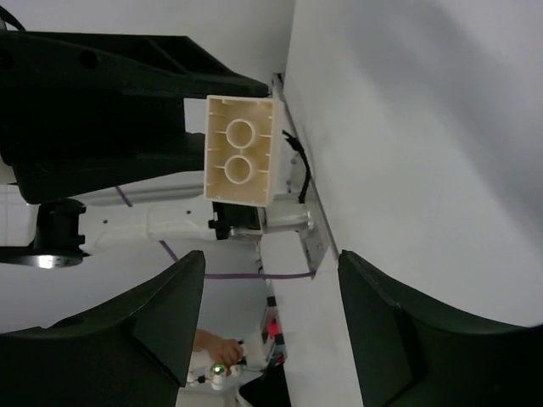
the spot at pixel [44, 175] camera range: 0.165 m
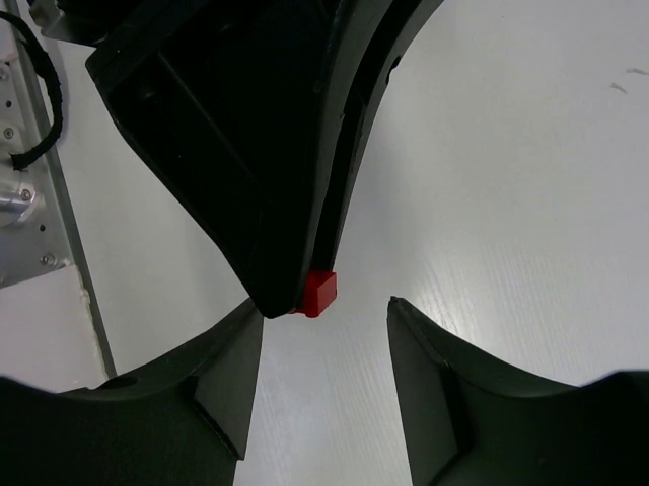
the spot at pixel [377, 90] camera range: 0.124 m
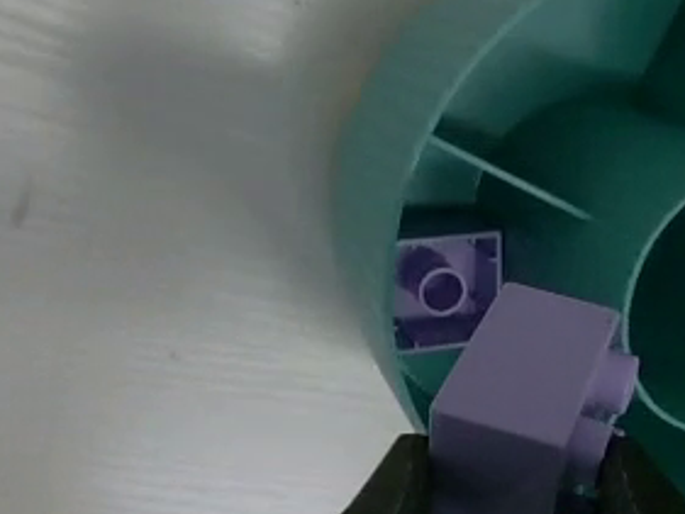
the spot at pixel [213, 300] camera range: 0.292 m
